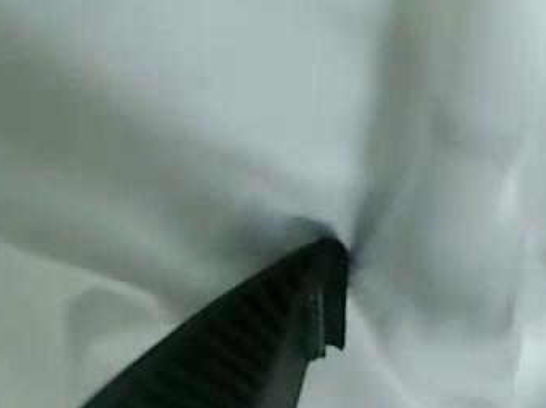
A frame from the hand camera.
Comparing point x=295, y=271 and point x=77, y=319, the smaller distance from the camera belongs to point x=295, y=271.
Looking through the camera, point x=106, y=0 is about 10 centimetres away.
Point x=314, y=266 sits 13 centimetres from the camera.
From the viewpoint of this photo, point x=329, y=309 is 13 centimetres away.
